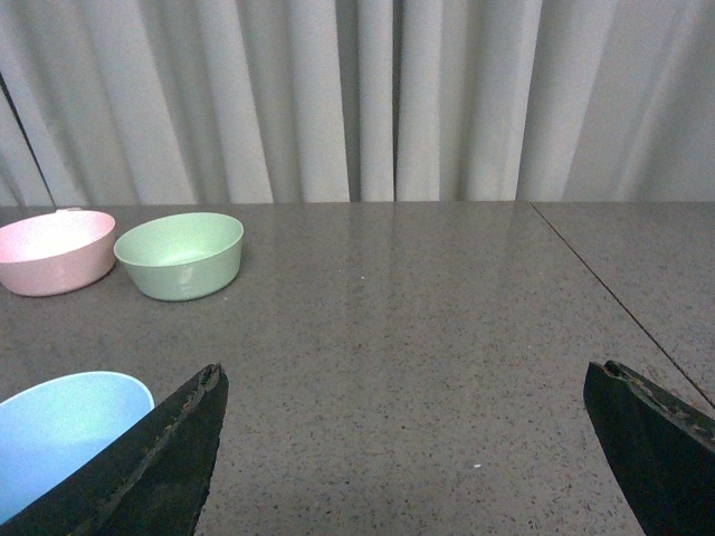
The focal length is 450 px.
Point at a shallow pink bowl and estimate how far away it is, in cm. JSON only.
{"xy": [53, 259], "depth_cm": 40.0}
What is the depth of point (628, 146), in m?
0.624
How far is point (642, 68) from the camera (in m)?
0.568
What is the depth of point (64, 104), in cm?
59.3
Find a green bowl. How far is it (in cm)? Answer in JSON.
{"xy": [168, 248], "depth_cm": 47.8}
